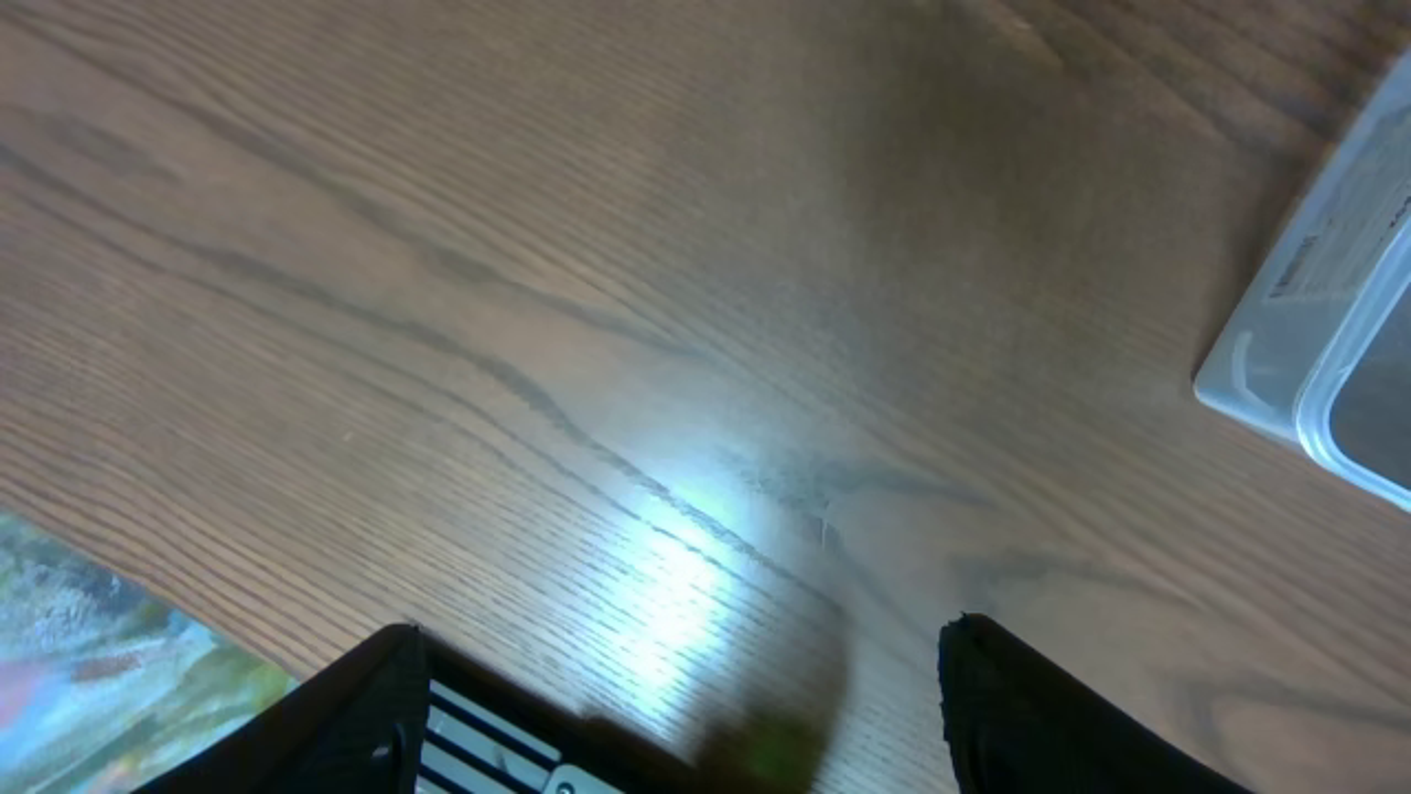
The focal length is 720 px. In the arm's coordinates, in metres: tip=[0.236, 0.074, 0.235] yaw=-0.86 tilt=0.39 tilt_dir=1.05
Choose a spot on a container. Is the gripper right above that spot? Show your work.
Container: at (1306, 373)
Going straight down, the gripper lands at: (778, 423)
Error right in the image ≈ 0.169 m
Error up in the image ≈ 0.032 m
Image right, in the arm's axes = (cos(yaw), sin(yaw)) = (cos(-0.86), sin(-0.86)) = (0.652, -0.758)
Image up, in the arm's axes = (-sin(yaw), cos(yaw)) = (0.758, 0.652)
Move = error right · image right + error up · image up = 0.169 · (0.652, -0.758) + 0.032 · (0.758, 0.652) = (0.134, -0.107) m
New position = tip + move = (0.236, 0.074) + (0.134, -0.107) = (0.370, -0.033) m
Distance to move = √(0.134² + (-0.107)²) = 0.171 m
Lined up (within 0.02 m)? 0.171 ≥ 0.02, so no
